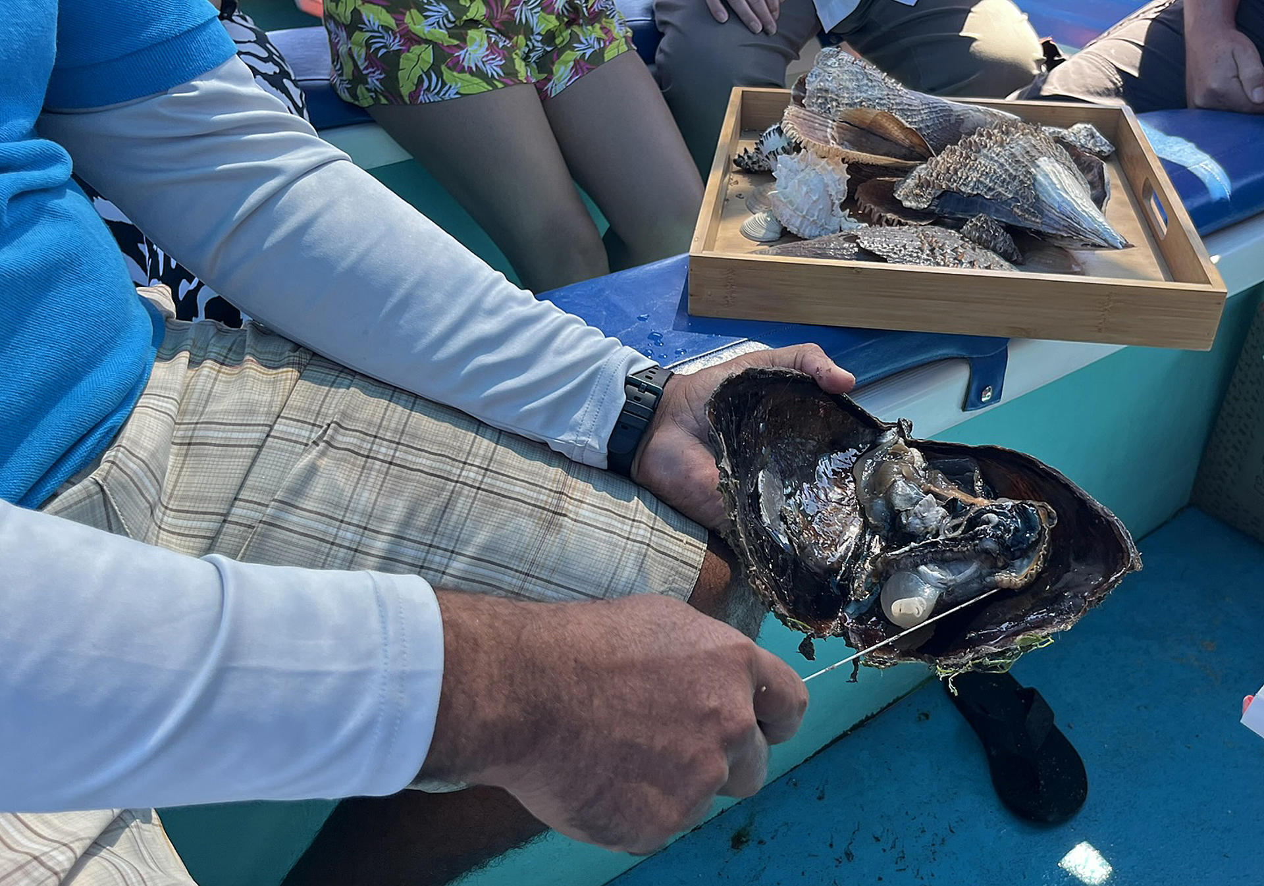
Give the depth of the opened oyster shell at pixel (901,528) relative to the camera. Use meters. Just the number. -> 0.709
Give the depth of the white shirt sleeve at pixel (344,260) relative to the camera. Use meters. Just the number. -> 0.748
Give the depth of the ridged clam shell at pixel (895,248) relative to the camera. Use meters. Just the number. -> 0.927
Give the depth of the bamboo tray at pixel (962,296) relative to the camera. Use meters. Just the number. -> 0.901
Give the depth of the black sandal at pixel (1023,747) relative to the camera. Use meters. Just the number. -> 1.003
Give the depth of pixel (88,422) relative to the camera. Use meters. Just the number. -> 0.652
